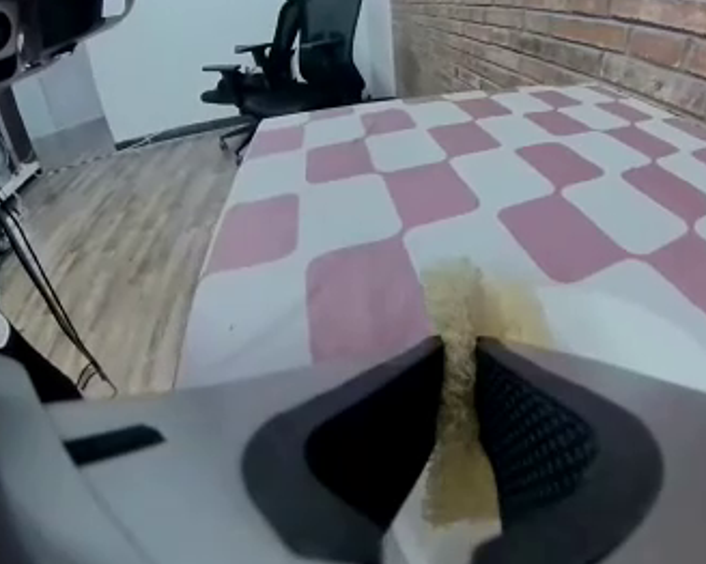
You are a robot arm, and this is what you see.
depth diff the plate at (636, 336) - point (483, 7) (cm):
-59.5
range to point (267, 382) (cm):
17.3
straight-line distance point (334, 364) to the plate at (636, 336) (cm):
15.2
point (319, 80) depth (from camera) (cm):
162.8
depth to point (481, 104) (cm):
39.1
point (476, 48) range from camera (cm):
85.4
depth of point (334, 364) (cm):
17.1
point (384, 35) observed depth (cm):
214.9
